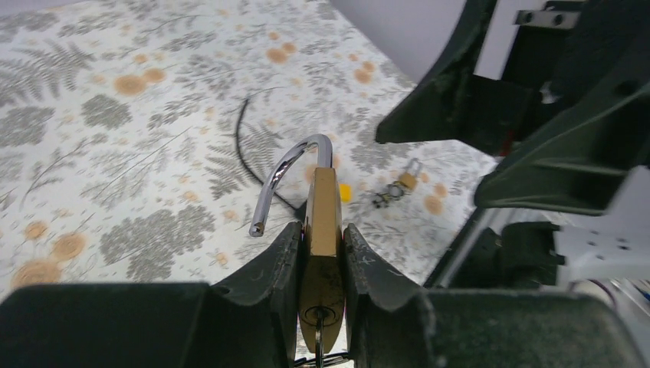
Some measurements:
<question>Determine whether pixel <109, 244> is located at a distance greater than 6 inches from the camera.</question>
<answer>yes</answer>
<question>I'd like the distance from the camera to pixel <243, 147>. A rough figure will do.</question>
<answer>approximately 20 inches</answer>
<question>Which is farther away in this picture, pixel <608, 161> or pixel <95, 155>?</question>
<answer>pixel <95, 155></answer>
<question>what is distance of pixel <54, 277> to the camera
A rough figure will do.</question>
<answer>approximately 14 inches</answer>
